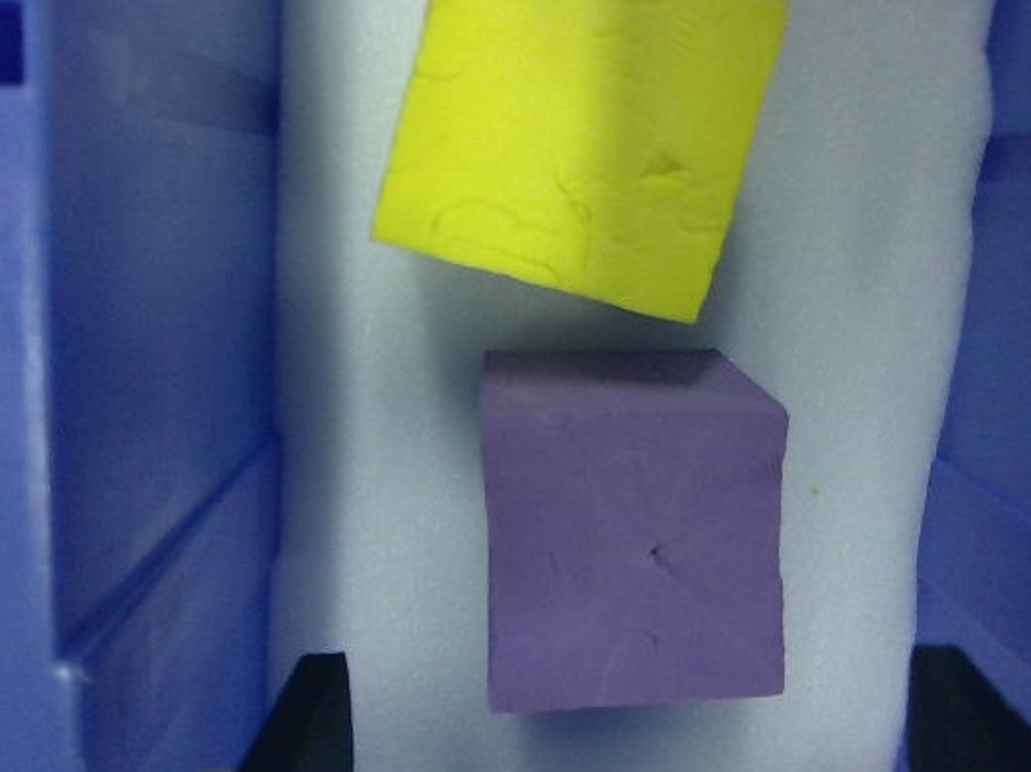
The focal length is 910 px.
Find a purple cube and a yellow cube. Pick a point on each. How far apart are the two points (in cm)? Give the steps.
Purple cube: at (635, 530), depth ≈ 17.3 cm
Yellow cube: at (576, 115), depth ≈ 16.0 cm
Gap in the image plane ≈ 7.6 cm
Depth gap = 17.3 - 16.0 = 1.3 cm
Total distance = √(gap in the image plane² + depth gap²) = √(7.6² + 1.3²) = 7.7 cm
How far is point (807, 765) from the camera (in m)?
0.250
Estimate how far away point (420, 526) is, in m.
0.232
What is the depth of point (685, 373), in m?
0.204
